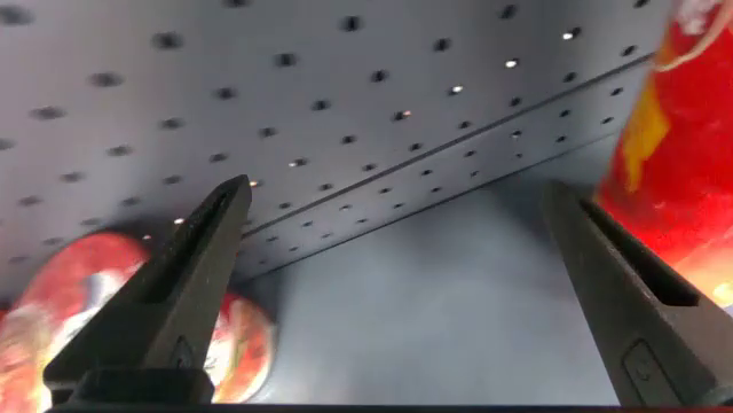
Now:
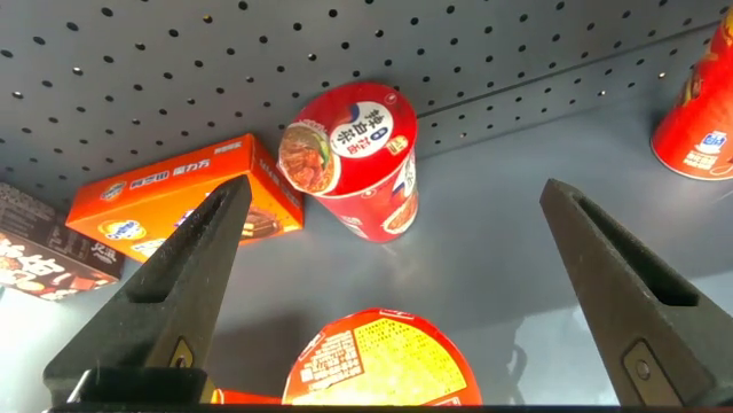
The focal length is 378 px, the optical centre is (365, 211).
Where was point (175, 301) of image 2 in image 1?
on the gripper
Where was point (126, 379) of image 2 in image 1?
on the gripper
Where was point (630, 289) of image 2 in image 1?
on the gripper
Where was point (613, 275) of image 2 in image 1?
on the gripper
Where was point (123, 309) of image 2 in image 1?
on the gripper
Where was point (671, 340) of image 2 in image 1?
on the gripper
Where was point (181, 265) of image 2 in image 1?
on the gripper
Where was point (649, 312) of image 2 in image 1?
on the gripper
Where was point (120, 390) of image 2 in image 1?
on the gripper
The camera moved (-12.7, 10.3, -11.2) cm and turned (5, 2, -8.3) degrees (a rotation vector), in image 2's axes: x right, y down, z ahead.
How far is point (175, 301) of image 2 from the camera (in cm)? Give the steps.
In image 1: it moves with the camera, so can't triangulate
Estimated depth ~ 7.7 cm
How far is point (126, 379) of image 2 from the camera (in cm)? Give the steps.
In image 1: it moves with the camera, so can't triangulate
Estimated depth ~ 6.2 cm
